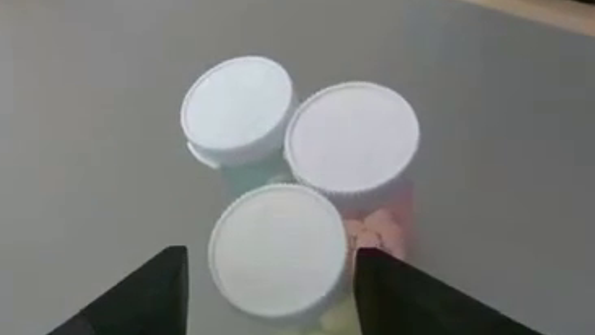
How far away does pixel [317, 186] sit from the point where this was shot in centimetres? A rough figure will do. approx. 10 cm
dist pixel [178, 300] to pixel [478, 221] in centimetres? A rough figure will do. approx. 10 cm
How far off is pixel [312, 234] from pixel [295, 122] in centimetres? A rough figure will do. approx. 3 cm
does pixel [171, 274] exceed 4.8 cm in distance from the camera
Reply YES or NO. YES
Find the real distance, not the image one, between pixel [91, 143] and pixel [317, 186]. I need it in centimetres. A rough figure will do. approx. 13 cm
Could you check which is nearer to the camera, pixel [478, 221] or pixel [295, 122]? pixel [295, 122]
Say which is more distant from the camera: pixel [178, 300] or pixel [91, 143]. pixel [91, 143]
15 cm — is pixel [312, 234] closer than that to the camera? Reply YES or NO. YES
